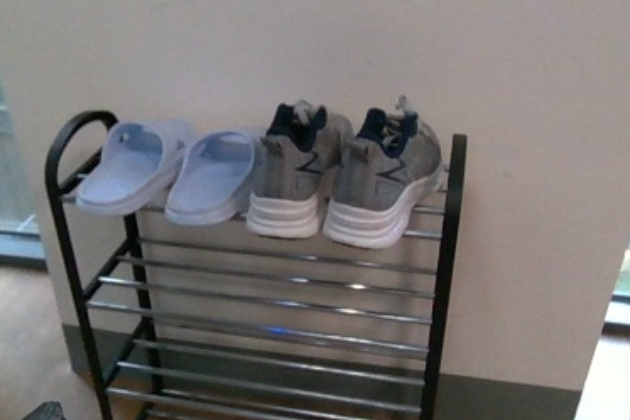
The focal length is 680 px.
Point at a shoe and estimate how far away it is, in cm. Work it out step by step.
Pixel: (303, 140)
Opposite edges: (272, 235), (318, 106)
Size in pixels = sqrt((318 - 272)^2 + (235 - 106)^2) = 137 px
Physical size: about 15.2 cm
Depth = focal length * physical size / size in pixels = 680 * 15.2 / 137 = 75.4 cm
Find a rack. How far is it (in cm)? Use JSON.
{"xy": [296, 393], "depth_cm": 114.6}
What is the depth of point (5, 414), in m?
1.285
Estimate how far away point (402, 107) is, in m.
0.784
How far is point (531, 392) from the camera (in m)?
1.068
